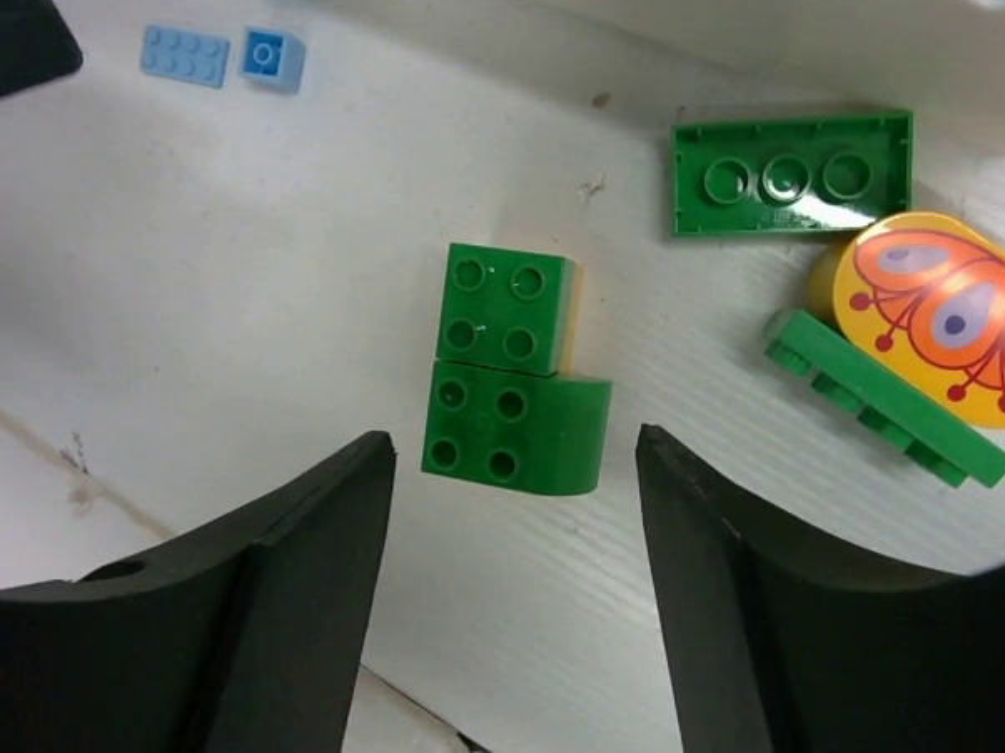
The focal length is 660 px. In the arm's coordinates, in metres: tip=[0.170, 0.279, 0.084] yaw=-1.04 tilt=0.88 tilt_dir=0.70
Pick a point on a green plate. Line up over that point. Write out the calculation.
Green plate: pixel (885, 404)
Spot straight below the gripper: (535, 429)
Gap right in the image: about 0.087 m
Gap up in the image: about 0.006 m
Image right, in the arm's axes = (cos(yaw), sin(yaw)) = (cos(-1.04), sin(-1.04)) = (0.506, -0.862)
Image up, in the arm's axes = (-sin(yaw), cos(yaw)) = (0.862, 0.506)
Move = gap right * image right + gap up * image up = 0.087 * (0.506, -0.862) + 0.006 * (0.862, 0.506) = (0.049, -0.072) m
Target = tip + move = (0.170, 0.279) + (0.049, -0.072) = (0.219, 0.207) m
Distance to move = sqrt(0.049^2 + (-0.072)^2) = 0.087 m
Already lined up (within 0.02 m)? 0.087 >= 0.02, so no
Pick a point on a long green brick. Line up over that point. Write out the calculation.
Long green brick: pixel (788, 174)
Spot straight below the gripper: (535, 429)
Gap right in the image: about 0.068 m
Gap up in the image: about 0.068 m
Image right, in the arm's axes = (cos(yaw), sin(yaw)) = (cos(-1.04), sin(-1.04)) = (0.506, -0.862)
Image up, in the arm's axes = (-sin(yaw), cos(yaw)) = (0.862, 0.506)
Move = gap right * image right + gap up * image up = 0.068 * (0.506, -0.862) + 0.068 * (0.862, 0.506) = (0.093, -0.024) m
Target = tip + move = (0.170, 0.279) + (0.093, -0.024) = (0.263, 0.255) m
Distance to move = sqrt(0.093^2 + (-0.024)^2) = 0.096 m
Already lined up (within 0.02 m)? 0.096 >= 0.02, so no
